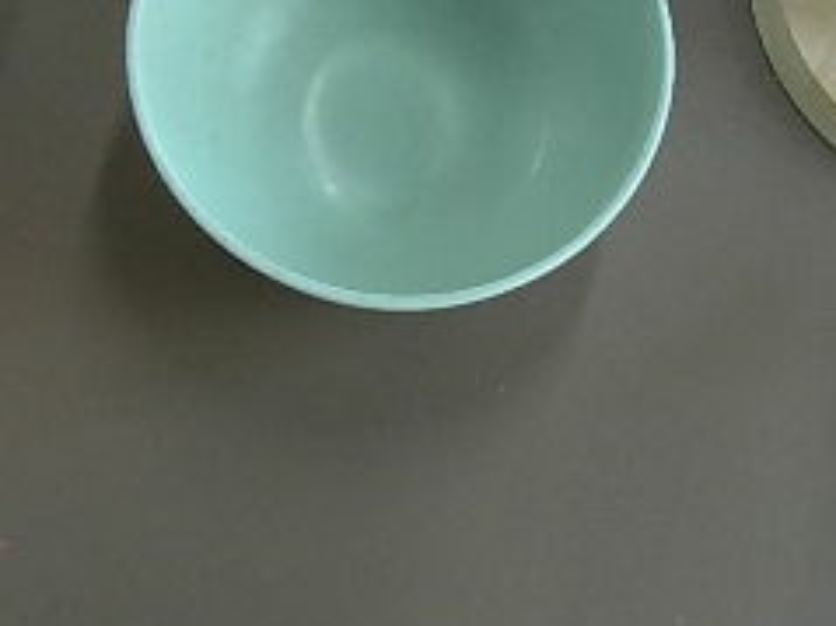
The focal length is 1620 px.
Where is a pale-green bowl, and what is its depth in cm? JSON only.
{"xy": [397, 15], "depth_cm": 44.8}
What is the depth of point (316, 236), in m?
0.419
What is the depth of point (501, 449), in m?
0.432
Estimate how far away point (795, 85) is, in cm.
46.7
